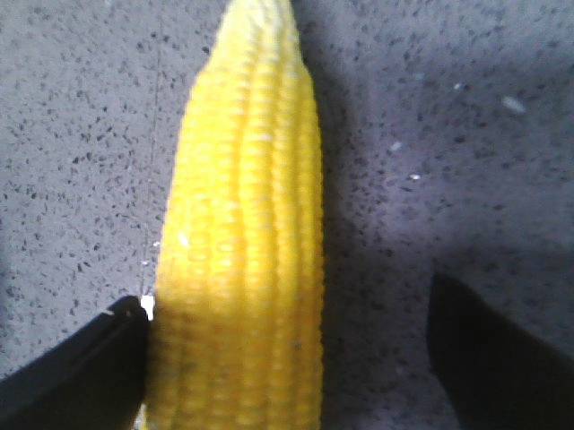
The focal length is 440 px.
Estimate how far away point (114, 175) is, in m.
0.175
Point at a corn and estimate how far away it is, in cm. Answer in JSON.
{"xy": [234, 362], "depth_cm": 10.8}
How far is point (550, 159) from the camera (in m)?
0.144
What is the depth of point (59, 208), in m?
0.179
